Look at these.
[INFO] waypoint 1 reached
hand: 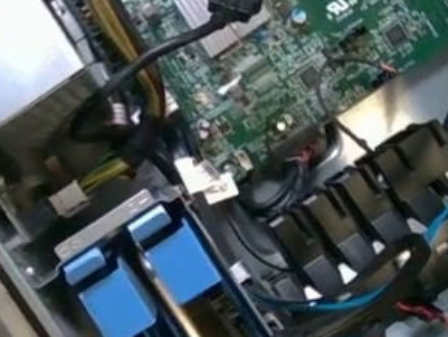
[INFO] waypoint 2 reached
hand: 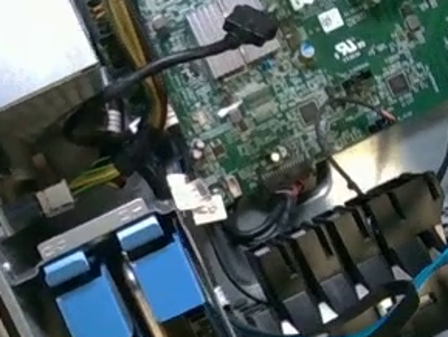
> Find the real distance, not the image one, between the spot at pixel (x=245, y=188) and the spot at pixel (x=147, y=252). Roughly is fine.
approximately 6 inches
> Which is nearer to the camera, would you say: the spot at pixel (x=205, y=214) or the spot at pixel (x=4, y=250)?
the spot at pixel (x=4, y=250)
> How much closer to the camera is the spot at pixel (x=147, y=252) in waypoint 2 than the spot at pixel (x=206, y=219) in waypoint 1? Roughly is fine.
3 inches
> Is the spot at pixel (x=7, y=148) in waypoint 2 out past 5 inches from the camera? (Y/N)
Y
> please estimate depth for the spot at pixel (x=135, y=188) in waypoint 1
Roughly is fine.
approximately 13 inches
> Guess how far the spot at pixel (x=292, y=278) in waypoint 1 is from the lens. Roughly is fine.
approximately 12 inches
